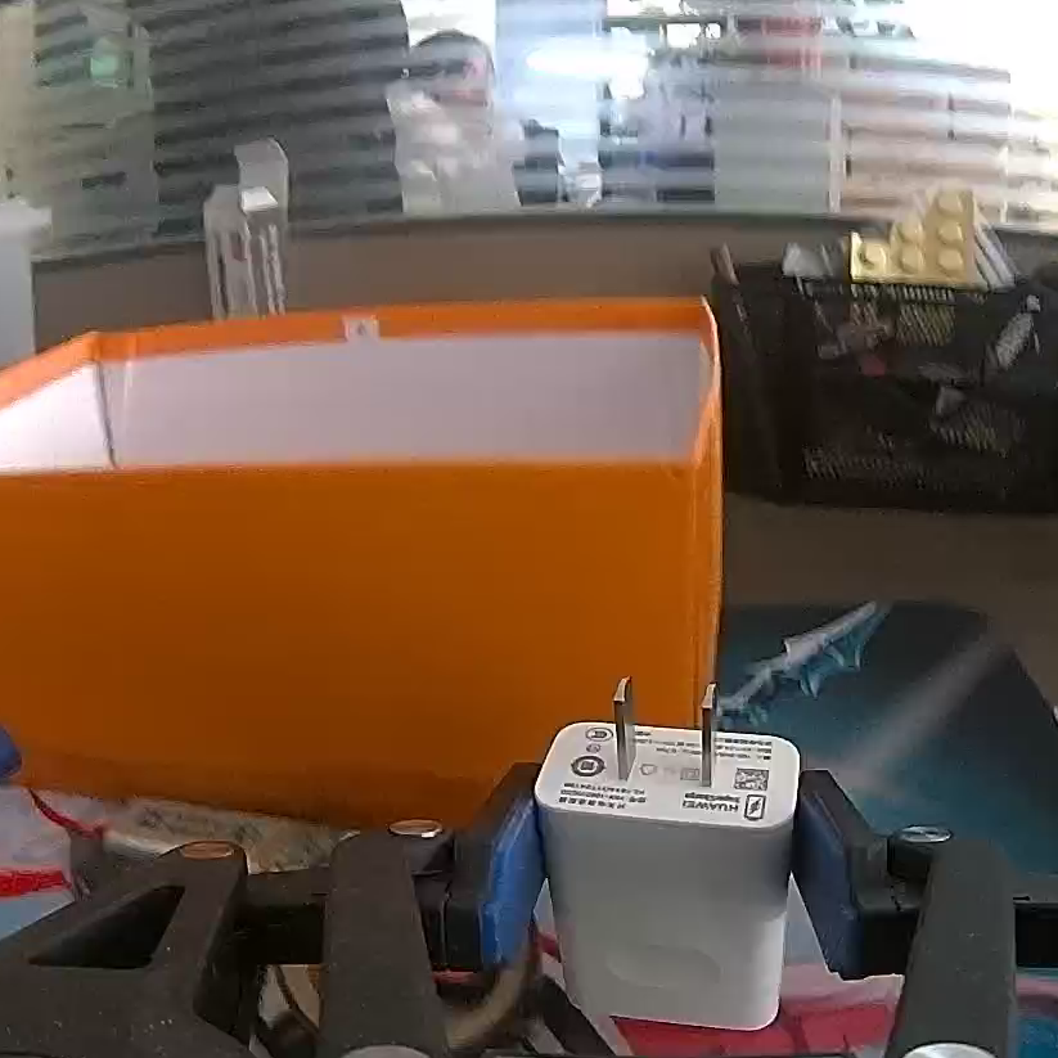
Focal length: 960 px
Q: Jaw opening for the white charger plug?
(A) 3.3 cm (B) 5.8 cm
A: A
Q: Work out how far the white charger plug is from the camera's viewpoint.
(A) 19.2 cm (B) 12.2 cm
A: B
